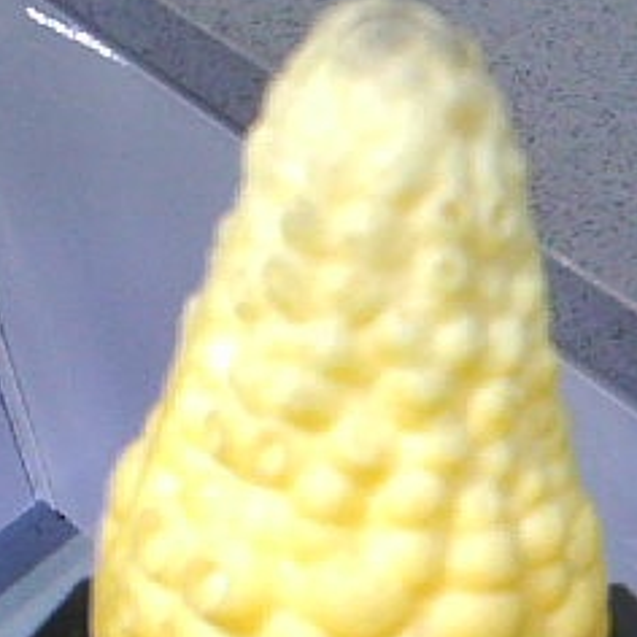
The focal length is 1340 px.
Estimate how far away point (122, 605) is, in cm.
9.4
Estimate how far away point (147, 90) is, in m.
0.626
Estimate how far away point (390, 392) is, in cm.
8.4
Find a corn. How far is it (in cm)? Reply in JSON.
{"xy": [349, 578], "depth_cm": 8.5}
